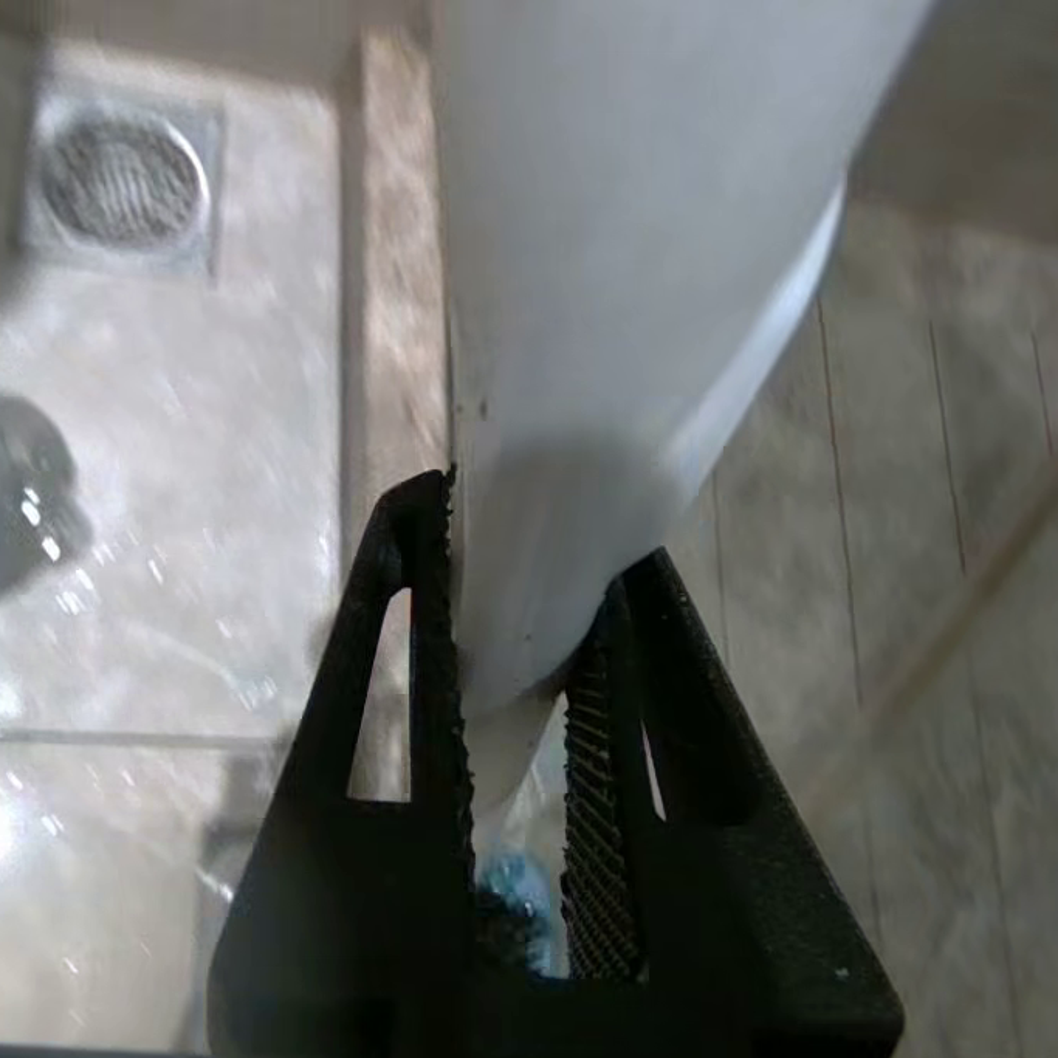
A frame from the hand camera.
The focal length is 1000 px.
1. For a 20 centimetres opening, is the floor drain at (123, 172) narrow enough?
Yep
2. What's the camera depth reading for the floor drain at (123, 172) in cm? Reply in plain English.
50.9 centimetres, roughly.
